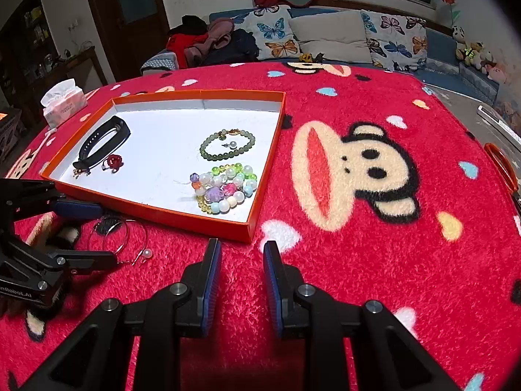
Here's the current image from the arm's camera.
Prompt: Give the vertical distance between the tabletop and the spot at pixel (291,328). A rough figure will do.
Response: It's 3 in up.

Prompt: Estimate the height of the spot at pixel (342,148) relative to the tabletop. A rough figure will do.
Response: It's 0 in up.

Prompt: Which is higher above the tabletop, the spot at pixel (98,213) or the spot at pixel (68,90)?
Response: The spot at pixel (68,90) is higher.

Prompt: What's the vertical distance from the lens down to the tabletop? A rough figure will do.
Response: It's 6 in up.

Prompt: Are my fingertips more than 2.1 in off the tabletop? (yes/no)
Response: No.

